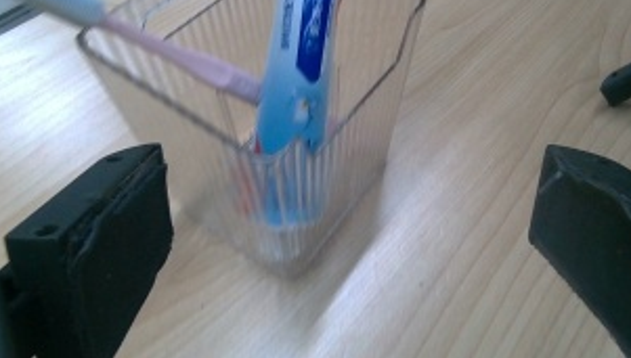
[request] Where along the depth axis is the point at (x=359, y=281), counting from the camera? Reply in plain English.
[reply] Seen from the camera, the point at (x=359, y=281) lies at a depth of 23 centimeters.
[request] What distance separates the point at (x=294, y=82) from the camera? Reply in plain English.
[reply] From where the picture was taken, the point at (x=294, y=82) is about 18 centimeters away.
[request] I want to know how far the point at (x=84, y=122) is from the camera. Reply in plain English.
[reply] The point at (x=84, y=122) has a depth from the camera of 30 centimeters.
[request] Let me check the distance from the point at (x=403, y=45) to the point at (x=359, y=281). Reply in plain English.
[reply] The actual distance between the point at (x=403, y=45) and the point at (x=359, y=281) is close to 12 centimeters.
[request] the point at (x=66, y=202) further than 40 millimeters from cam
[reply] yes
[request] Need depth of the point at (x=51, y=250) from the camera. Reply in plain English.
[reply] The point at (x=51, y=250) has a depth from the camera of 7 centimeters.
